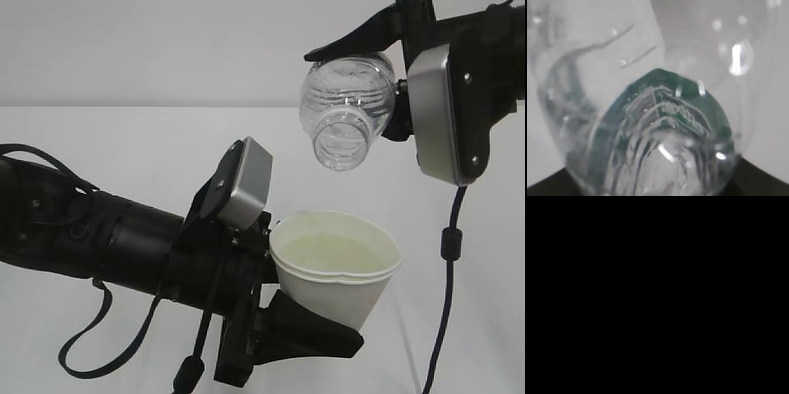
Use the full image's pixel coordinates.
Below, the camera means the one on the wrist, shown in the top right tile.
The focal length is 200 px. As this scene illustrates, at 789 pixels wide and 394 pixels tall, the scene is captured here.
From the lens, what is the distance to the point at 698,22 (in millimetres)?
348

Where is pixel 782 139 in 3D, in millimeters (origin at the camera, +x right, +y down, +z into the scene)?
(187, 74, 306)

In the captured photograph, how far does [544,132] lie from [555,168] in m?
0.076

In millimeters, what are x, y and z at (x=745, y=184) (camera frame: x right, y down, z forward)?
(27, 30, 64)

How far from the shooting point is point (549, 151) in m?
0.369

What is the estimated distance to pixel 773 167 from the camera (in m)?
0.310

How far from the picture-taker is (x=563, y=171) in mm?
73

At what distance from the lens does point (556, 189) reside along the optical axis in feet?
0.199

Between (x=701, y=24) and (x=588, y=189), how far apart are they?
1.094 feet

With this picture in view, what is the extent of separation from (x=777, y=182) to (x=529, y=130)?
0.371 meters

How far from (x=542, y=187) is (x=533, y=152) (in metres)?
0.338

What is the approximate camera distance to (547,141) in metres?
0.367

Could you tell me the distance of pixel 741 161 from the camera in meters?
0.082

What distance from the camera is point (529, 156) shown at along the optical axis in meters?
0.333

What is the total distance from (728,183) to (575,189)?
0.163ft

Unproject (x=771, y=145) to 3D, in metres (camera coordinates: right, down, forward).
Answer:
(0.173, 0.084, 0.311)

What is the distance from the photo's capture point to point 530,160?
13.24 inches
